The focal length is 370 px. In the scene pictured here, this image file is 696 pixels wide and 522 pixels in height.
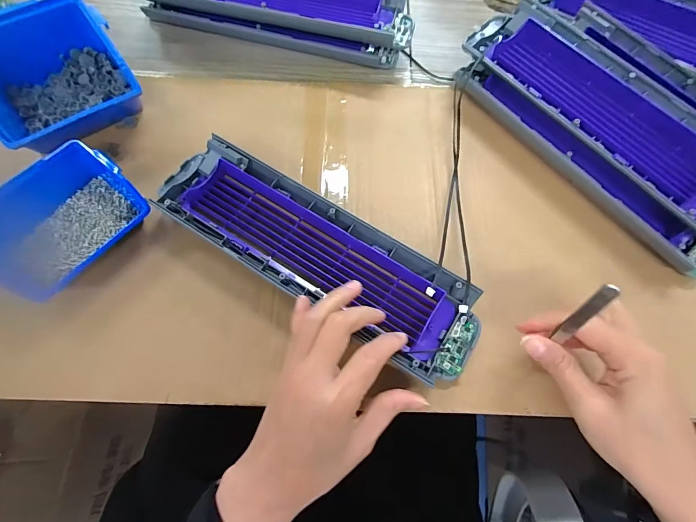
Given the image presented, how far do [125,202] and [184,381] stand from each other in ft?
0.522

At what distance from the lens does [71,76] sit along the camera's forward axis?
0.372m

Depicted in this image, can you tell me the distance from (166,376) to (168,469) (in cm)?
28.0

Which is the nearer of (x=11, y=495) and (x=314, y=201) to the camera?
(x=314, y=201)

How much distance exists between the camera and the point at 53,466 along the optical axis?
0.564 m

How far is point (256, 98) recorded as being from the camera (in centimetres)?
38.5

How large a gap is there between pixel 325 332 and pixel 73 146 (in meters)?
0.257

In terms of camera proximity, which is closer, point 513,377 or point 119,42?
point 513,377

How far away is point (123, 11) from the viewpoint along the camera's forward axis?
0.451 metres

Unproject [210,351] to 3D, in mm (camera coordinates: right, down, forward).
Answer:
(-107, 70, 283)

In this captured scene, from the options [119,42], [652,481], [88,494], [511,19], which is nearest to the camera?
[652,481]

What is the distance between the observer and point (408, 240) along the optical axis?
330mm

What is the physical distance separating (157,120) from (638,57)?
490mm

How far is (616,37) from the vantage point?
0.381 m

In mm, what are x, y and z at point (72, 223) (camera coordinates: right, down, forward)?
(-225, -31, 299)

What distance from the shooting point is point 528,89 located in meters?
0.350

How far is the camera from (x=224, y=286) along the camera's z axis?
0.301m

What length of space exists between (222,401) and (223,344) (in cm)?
4.2

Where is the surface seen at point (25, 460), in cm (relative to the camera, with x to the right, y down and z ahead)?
(-46.3, 28.6, 52.5)

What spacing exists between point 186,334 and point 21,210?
0.515 ft

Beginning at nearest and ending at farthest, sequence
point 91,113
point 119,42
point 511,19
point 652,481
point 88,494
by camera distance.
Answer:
1. point 652,481
2. point 91,113
3. point 511,19
4. point 119,42
5. point 88,494

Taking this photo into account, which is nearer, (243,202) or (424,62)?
(243,202)

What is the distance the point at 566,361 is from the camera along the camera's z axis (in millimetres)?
234
